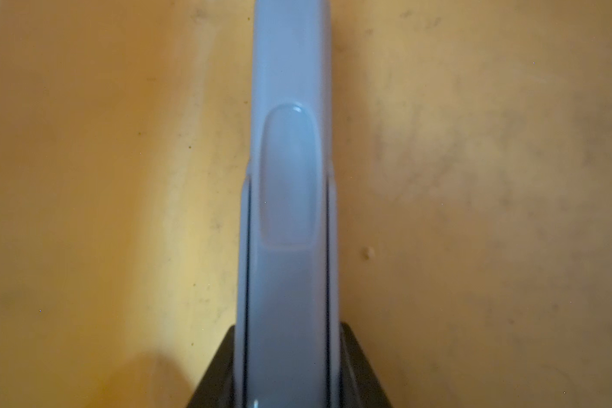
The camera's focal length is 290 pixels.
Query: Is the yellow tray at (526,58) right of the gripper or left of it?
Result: Right
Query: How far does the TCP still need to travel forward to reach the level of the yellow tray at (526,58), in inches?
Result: About 1.4 in
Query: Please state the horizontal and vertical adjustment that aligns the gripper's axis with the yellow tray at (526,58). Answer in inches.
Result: Right by 2.8 in, then up by 3.1 in
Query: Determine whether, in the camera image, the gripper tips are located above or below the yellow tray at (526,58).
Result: Below
